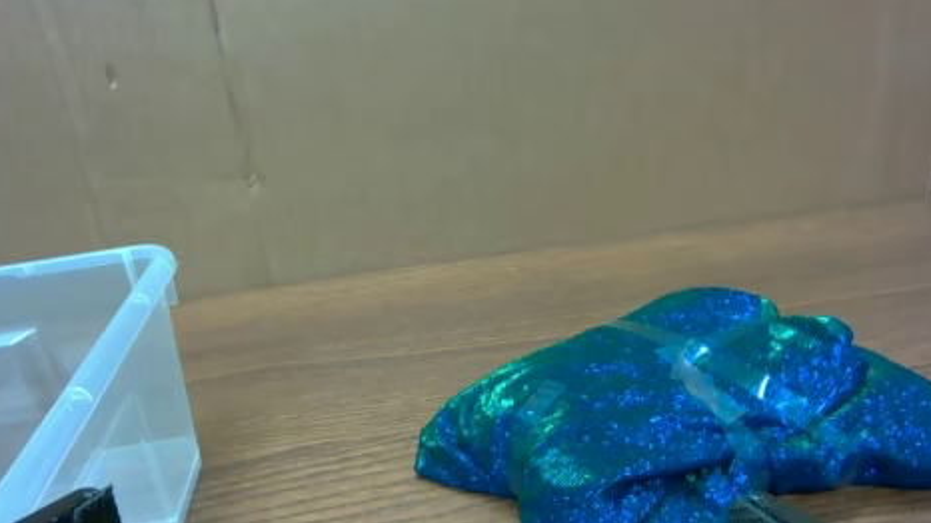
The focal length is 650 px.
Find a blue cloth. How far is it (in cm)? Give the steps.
Pixel: (716, 400)
Opposite edges: (460, 486), (904, 368)
Size in the image = sqrt((904 - 460)**2 + (486 - 368)**2) = 459 px
Actual size ~ 23.8 cm
Distance from the camera = focal length * actual size / size in the image = 650 * 23.8 / 459 = 33.7 cm
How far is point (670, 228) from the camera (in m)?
0.66
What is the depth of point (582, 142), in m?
0.62
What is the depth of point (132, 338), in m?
0.29
